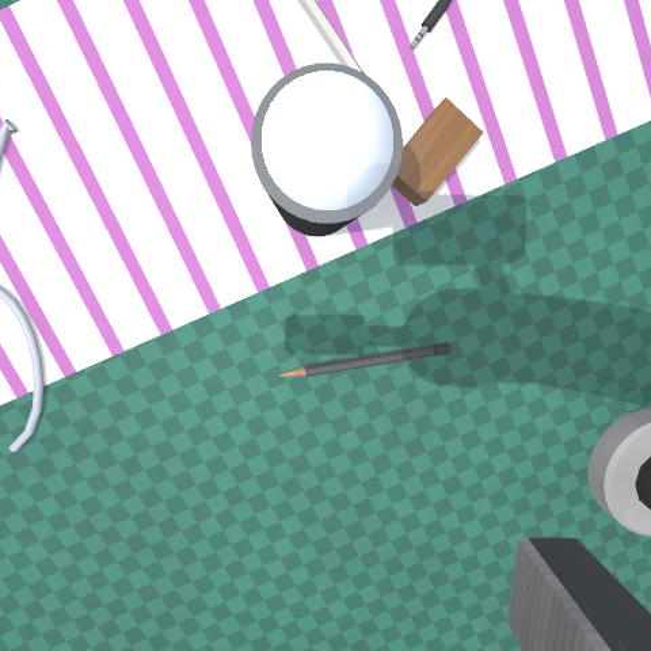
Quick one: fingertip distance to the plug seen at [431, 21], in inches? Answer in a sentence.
From the fingertips, the distance to the plug seen at [431, 21] comes to 11.8 inches.
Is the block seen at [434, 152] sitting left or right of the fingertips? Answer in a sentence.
Measured against the claw, the block seen at [434, 152] lies right.
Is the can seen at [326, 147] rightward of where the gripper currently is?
yes
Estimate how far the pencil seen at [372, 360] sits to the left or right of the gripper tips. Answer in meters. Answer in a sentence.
The horizontal offset in the image from the tool tip to the pencil seen at [372, 360] is 0.053 meters to the right.
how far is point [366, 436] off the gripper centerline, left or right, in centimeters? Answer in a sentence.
The horizontal offset in the image from the tool tip to point [366, 436] is 5.1 centimeters to the right.
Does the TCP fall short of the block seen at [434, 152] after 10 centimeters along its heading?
yes
